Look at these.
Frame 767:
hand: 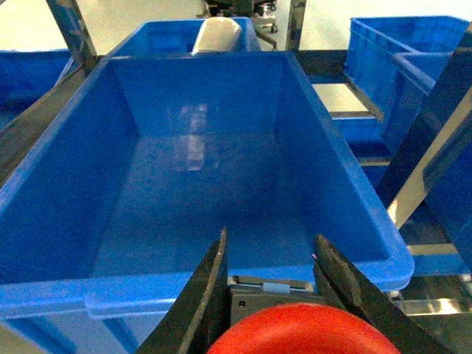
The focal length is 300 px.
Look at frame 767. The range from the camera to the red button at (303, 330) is 0.06 metres.
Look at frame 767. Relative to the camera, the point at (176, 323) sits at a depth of 0.06 metres.
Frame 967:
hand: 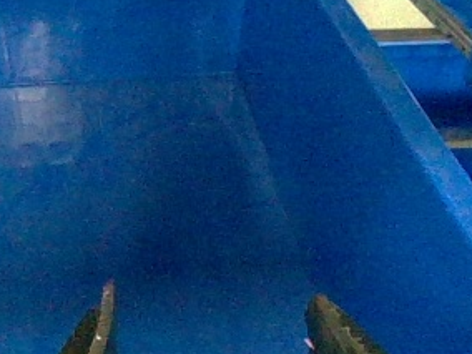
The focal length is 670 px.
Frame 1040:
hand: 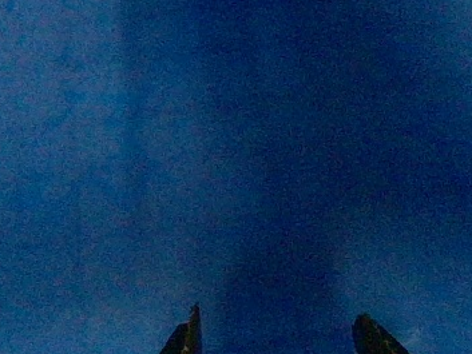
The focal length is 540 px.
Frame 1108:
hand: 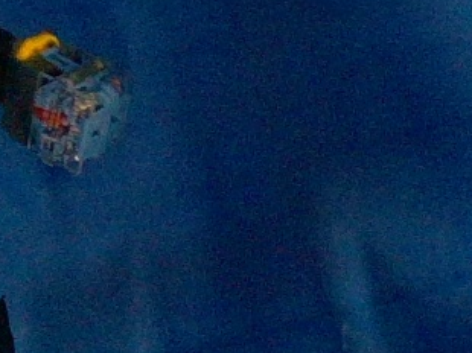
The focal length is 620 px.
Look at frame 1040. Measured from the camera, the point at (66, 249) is 0.24 metres away.
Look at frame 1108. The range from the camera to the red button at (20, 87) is 0.19 metres.
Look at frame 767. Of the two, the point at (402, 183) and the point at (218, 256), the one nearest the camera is the point at (218, 256).
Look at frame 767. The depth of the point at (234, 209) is 0.51 metres.
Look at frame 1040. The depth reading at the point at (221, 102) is 0.27 metres.
